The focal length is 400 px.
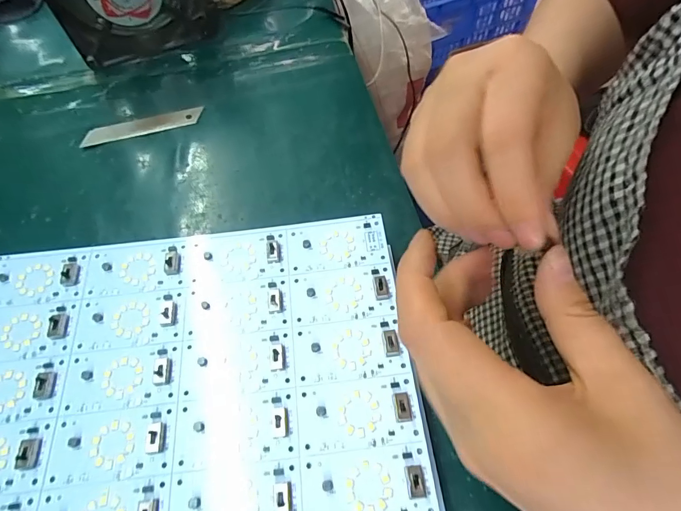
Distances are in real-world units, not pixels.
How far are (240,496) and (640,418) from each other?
0.162 m

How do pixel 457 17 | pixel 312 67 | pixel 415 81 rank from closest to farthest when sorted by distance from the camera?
pixel 312 67 < pixel 415 81 < pixel 457 17

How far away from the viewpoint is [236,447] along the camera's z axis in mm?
195

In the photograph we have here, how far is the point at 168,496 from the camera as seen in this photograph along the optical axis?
0.605 ft

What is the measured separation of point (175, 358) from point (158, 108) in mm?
238

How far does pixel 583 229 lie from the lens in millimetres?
185

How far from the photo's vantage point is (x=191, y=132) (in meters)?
0.340

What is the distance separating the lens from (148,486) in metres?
0.187

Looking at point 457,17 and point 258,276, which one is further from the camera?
point 457,17

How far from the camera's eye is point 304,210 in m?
0.303

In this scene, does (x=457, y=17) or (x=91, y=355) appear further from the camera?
(x=457, y=17)

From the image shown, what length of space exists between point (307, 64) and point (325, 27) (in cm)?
4.8

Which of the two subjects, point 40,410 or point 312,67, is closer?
point 40,410

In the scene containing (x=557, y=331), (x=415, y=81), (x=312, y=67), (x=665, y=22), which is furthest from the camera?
(x=415, y=81)

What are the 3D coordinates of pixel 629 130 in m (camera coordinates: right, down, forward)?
(0.123, -0.053, 0.171)

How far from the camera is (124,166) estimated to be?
32.1 cm

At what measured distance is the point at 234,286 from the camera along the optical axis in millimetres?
237

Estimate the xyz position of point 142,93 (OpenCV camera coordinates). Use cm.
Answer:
(-17.6, -14.4, 35.7)

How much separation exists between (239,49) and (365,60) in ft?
1.109

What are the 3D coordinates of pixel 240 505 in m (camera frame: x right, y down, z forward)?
(-0.045, 0.113, 0.182)

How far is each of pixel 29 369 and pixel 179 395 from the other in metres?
0.084

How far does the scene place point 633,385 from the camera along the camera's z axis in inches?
4.84

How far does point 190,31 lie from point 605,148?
0.380 metres
